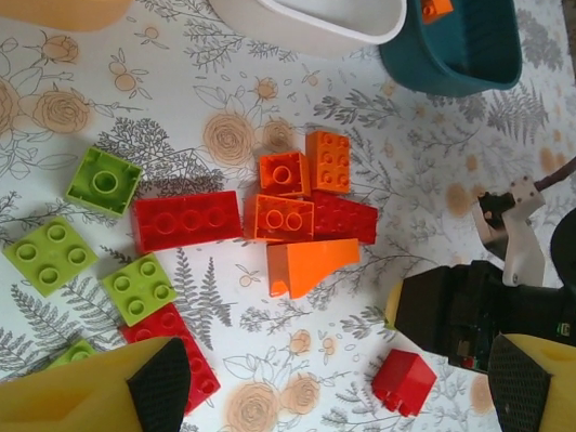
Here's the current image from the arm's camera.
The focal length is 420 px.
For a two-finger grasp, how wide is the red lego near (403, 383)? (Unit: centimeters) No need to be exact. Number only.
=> 4
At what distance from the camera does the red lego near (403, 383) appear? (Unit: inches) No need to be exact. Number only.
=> 13
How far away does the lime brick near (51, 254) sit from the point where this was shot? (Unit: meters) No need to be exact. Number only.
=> 0.22
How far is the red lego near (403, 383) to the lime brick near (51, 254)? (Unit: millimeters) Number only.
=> 263
